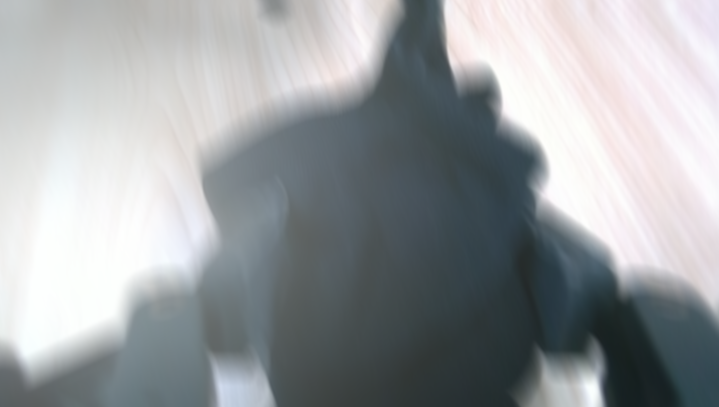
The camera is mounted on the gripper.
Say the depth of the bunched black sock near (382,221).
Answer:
roughly 8.3 centimetres
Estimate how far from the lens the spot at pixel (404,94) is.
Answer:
roughly 8.6 centimetres
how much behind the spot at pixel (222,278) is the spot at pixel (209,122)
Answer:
roughly 7.7 centimetres
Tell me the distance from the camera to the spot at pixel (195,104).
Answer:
roughly 14.7 centimetres
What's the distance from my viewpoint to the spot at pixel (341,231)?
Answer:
roughly 8.5 centimetres
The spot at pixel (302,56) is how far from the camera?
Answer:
roughly 15.1 centimetres
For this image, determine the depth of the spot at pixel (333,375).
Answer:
roughly 7.6 centimetres
